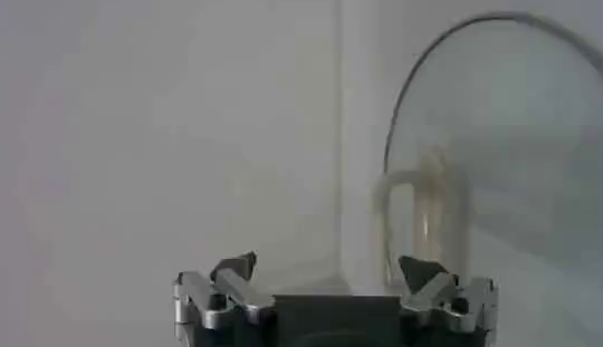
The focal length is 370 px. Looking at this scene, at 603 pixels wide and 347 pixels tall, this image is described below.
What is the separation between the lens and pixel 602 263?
0.596 feet

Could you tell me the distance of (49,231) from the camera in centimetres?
55.2

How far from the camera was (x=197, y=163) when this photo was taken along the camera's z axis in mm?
565

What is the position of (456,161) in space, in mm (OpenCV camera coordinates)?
(122, -10, 288)

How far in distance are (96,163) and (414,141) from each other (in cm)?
45.0

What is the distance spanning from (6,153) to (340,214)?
49.6 cm

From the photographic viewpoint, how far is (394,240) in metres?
0.404

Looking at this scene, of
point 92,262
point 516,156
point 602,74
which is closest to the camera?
point 602,74

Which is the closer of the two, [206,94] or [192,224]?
[206,94]

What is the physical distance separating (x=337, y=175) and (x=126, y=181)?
32.5 centimetres

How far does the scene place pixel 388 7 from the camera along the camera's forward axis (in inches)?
15.28

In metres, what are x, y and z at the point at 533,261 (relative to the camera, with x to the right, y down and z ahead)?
(0.143, 0.055, 0.223)

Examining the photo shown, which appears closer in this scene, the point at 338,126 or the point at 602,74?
the point at 602,74

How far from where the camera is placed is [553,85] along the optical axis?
0.195 m

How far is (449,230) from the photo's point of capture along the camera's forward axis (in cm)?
30.7

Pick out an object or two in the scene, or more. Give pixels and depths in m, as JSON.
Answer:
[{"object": "cover", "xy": [537, 189], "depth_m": 0.214}]

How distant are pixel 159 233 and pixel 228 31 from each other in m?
0.324

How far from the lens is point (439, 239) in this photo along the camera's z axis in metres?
0.322
